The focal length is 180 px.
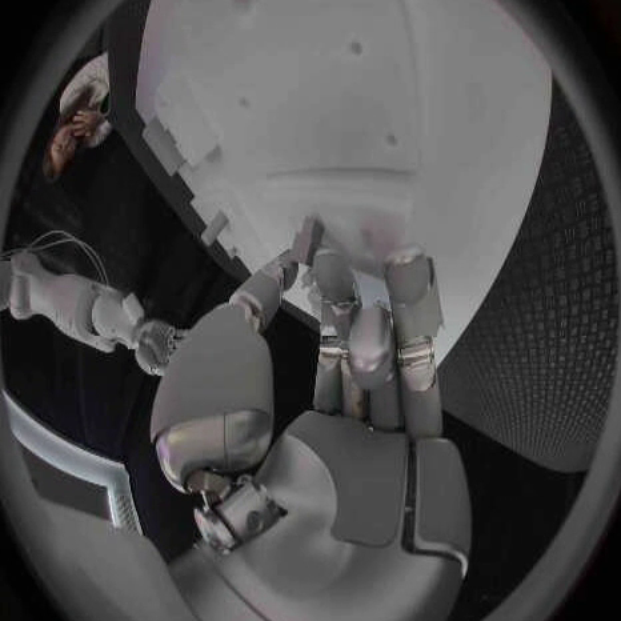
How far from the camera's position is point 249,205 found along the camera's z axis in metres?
0.17

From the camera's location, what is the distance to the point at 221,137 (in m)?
0.11

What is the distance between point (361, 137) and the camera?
0.06 m

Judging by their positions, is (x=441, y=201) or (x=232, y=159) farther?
(x=232, y=159)

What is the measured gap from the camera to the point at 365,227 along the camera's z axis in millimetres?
97

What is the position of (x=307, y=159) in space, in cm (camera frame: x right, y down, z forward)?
(-0.2, -6.4, 8.6)

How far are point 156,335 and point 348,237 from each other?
1.374 feet

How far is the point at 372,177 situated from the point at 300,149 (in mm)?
39

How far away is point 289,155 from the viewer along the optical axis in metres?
0.09

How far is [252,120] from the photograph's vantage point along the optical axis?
0.08 m

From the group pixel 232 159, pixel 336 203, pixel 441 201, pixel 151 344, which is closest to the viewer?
pixel 441 201

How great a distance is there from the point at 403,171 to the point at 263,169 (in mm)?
93

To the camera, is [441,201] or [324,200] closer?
[441,201]

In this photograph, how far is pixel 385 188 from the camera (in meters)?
0.08

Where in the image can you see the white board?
(389, 123)

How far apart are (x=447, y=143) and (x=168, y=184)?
1.447 feet

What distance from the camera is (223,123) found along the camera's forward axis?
99 millimetres

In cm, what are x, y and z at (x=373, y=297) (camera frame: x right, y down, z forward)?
(5.7, -0.9, 16.0)
